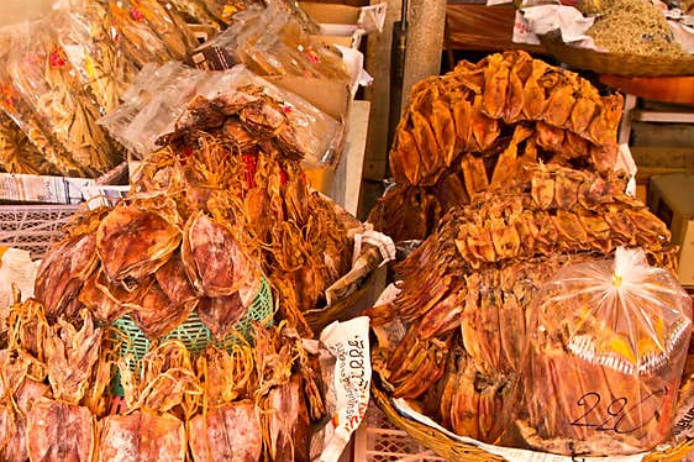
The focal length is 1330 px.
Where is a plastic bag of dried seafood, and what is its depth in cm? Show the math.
Pixel: (227, 88)
Endpoints: (101, 117), (341, 122)
Span in pixels = √((341 - 101)² + (122 - 117)²) = 240 px
Physical span ≈ 47.7 cm
Distance from the camera = focal length · physical span / span in pixels = 1330 · 47.7 / 240 = 264.3 cm
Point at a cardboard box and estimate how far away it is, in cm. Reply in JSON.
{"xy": [20, 187], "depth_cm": 272.0}
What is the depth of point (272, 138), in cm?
205.1
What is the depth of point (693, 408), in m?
1.789
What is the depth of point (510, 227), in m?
1.792
